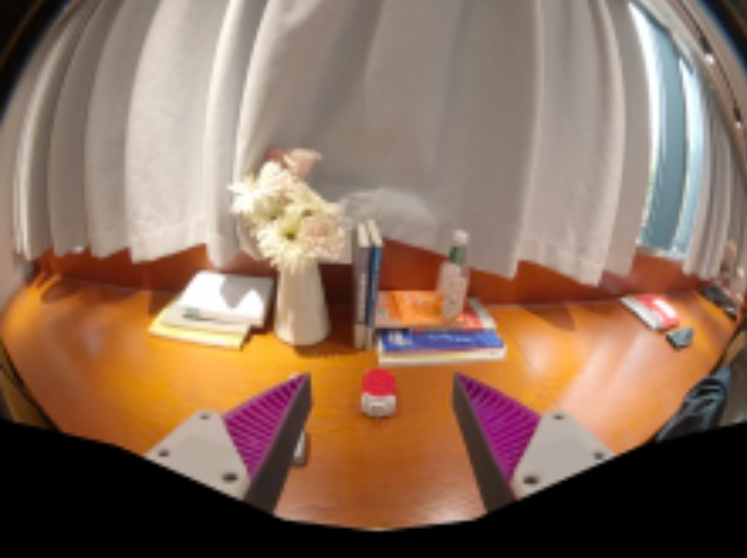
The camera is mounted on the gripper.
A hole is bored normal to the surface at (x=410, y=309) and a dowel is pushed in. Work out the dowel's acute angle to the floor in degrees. 89°
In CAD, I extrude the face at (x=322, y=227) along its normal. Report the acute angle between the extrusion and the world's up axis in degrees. 56°
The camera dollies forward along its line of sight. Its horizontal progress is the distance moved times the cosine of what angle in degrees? 27°
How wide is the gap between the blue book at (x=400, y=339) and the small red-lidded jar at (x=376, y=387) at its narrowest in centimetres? 10.0 centimetres
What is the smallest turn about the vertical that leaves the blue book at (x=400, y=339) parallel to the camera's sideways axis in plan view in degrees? 3°
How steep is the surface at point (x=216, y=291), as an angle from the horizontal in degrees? 9°
